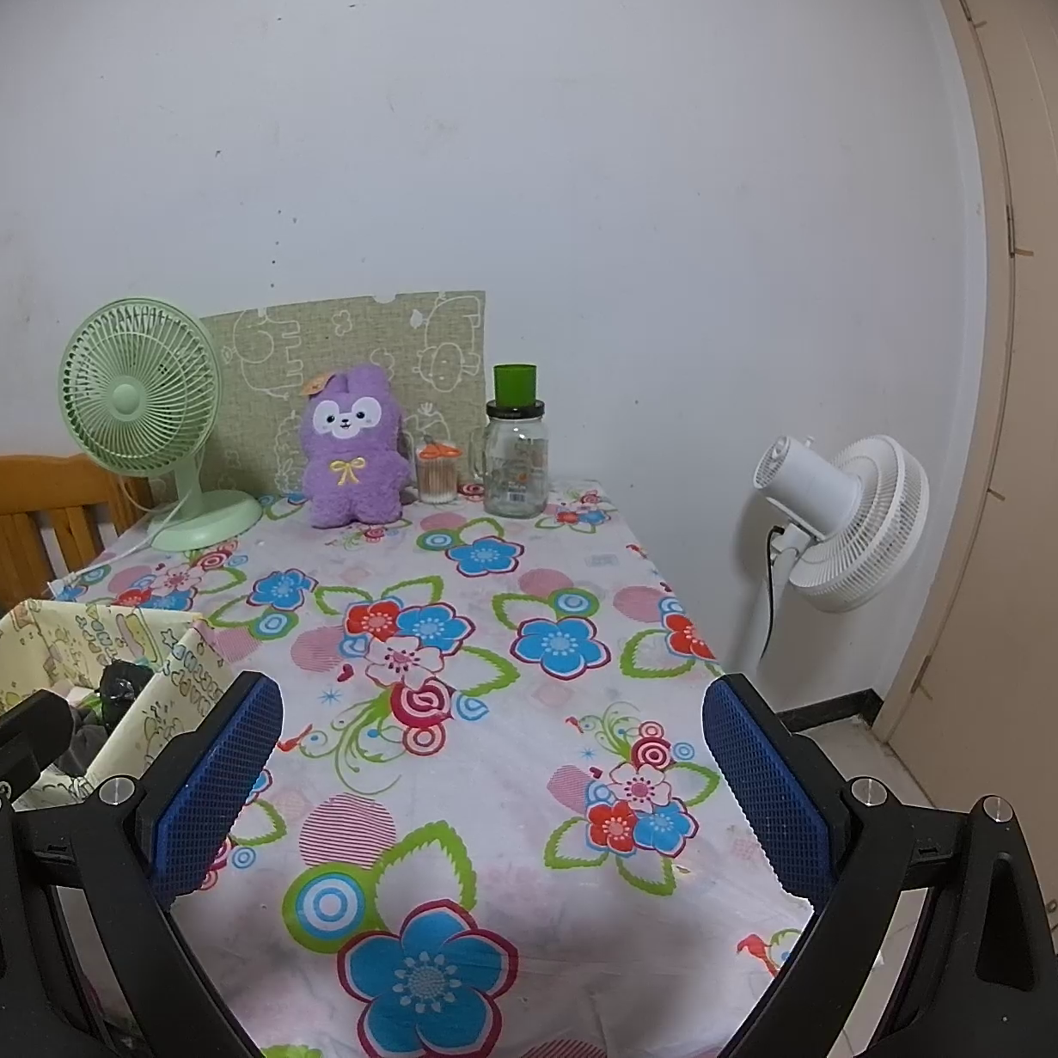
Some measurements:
In this image, is the purple plush at pixel (349, 431) narrower than 200 mm? yes
I want to know how far the yellow cartoon-print fabric box at pixel (48, 645) is from the purple plush at pixel (349, 431). A rough figure will do. 436 mm
